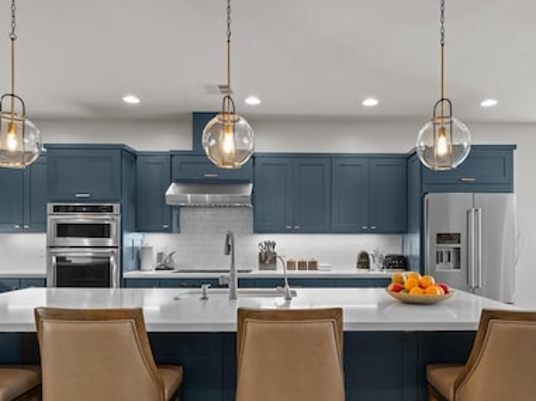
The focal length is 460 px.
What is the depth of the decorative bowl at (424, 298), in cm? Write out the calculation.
Edge pixels: (389, 295), (452, 296)
True size ≈ 32.7 cm
Size in pixels = √((452 - 389)² + (296 - 295)²) = 63 px
Distance = focal length × true size / size in pixels = 460 × 32.7 / 63 = 238.8 cm
